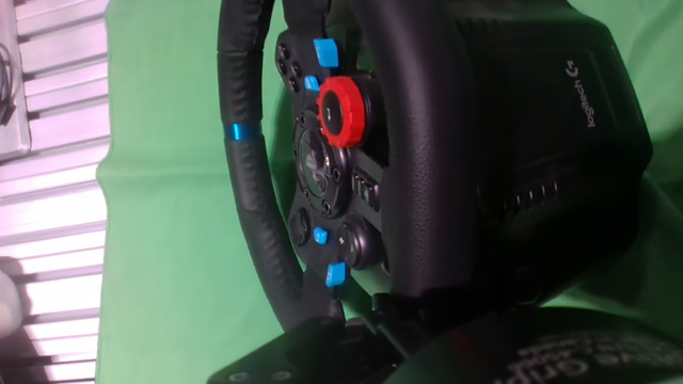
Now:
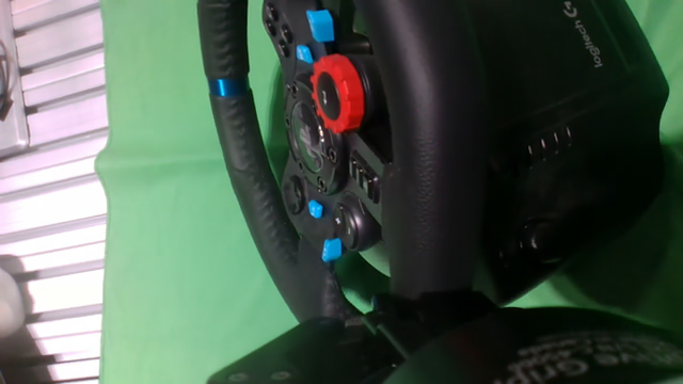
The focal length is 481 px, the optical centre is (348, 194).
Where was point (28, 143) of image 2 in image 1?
[29, 148]
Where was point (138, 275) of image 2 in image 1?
[136, 281]
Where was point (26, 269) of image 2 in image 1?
[24, 271]
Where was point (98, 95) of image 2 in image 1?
[101, 104]
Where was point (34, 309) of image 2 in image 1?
[32, 311]
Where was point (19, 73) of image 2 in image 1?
[23, 78]
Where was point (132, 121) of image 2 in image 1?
[135, 131]
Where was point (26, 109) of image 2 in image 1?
[28, 114]
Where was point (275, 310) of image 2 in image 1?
[270, 320]
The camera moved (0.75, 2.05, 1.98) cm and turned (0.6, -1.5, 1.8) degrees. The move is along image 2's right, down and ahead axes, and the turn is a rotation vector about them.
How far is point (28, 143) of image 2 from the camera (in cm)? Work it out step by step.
Match in image 1: (29, 148)
Lens distortion: small
Corrected for the turn = (29, 148) rotated by (-0.6, 1.5, -1.8) degrees = (46, 163)
Parallax in y = 163 - 143 = 20 px
Pixels from centre = 163 - 194 = -31 px
Depth = (focal length · move down - pixels from centre · move ahead) / parallax = (481 · 2.05 - (-31) · 1.98) / 20 = (986.05 - (-61.38)) / 20 = 1047.43 / 20 = 52.4 cm
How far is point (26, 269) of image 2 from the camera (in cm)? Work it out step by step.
Match in image 1: (24, 271)
Lens distortion: small
Corrected for the turn = (24, 271) rotated by (-0.6, 1.5, -1.8) degrees = (44, 285)
Parallax in x = 44 - 26 = 18 px
Pixels from centre = 44 - 348 = -304 px
Depth = (focal length · move right - pixels from centre · move ahead) / parallax = (481 · 0.75 - (-304) · 1.98) / 18 = (360.75 - (-601.92)) / 18 = 962.67 / 18 = 53.5 cm
